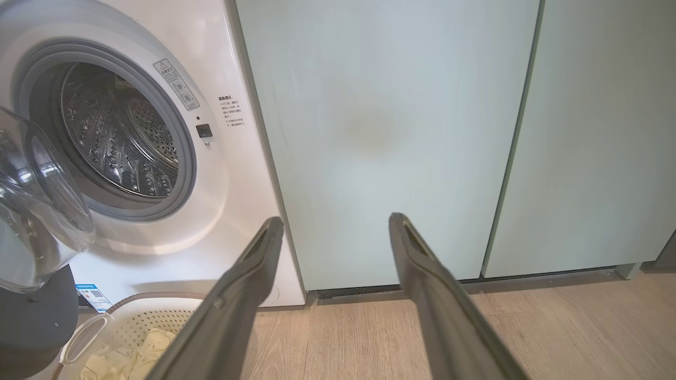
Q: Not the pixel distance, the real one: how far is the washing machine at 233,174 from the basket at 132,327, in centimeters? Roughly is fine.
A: Around 46 cm
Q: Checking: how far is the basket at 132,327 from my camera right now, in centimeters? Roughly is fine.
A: Around 57 cm
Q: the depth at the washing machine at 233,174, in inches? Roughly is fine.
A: Around 18 in
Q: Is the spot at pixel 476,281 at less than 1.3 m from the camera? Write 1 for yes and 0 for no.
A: 1
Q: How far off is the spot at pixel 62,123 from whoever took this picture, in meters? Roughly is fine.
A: Around 0.50 m
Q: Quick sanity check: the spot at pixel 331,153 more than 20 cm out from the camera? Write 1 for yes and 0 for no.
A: 1
